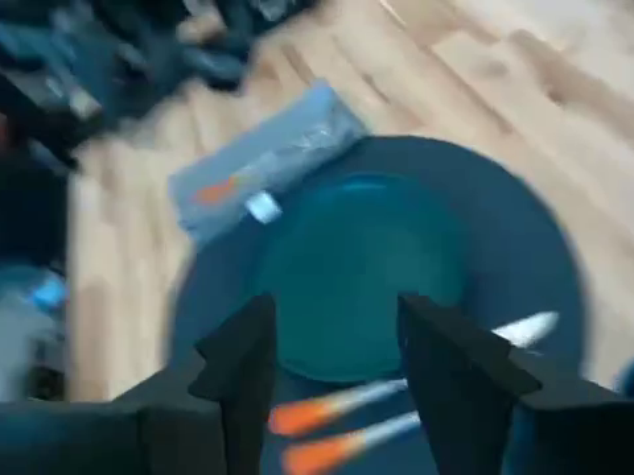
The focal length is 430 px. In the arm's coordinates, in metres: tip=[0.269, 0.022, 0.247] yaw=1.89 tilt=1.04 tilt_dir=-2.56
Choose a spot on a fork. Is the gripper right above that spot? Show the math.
Fork: at (336, 407)
Going straight down, the gripper lands at: (462, 459)
Error right in the picture ~ -0.088 m
Error up in the picture ~ 0.043 m
Picture right, in the arm's axes = (cos(yaw), sin(yaw)) = (cos(1.89), sin(1.89)) = (-0.314, 0.949)
Picture up, in the arm's axes = (-sin(yaw), cos(yaw)) = (-0.949, -0.314)
Move = error right * picture right + error up * picture up = -0.088 * (-0.314, 0.949) + 0.043 * (-0.949, -0.314) = (-0.013, -0.097) m
Target = tip + move = (0.269, 0.022) + (-0.013, -0.097) = (0.256, -0.075) m
Distance to move = sqrt((-0.013)**2 + (-0.097)**2) = 0.098 m
Lined up (within 0.02 m)? 0.098 >= 0.02, so no
